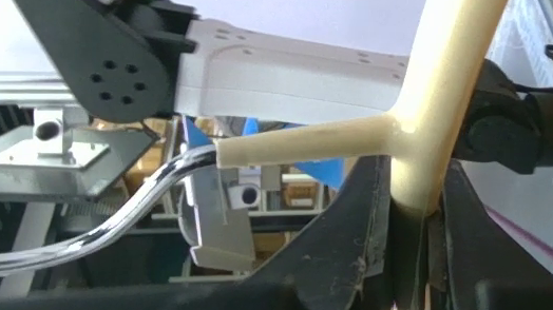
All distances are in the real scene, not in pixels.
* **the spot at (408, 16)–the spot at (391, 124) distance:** 78 centimetres
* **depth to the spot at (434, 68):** 9 centimetres
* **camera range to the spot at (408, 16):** 85 centimetres
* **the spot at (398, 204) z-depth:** 11 centimetres
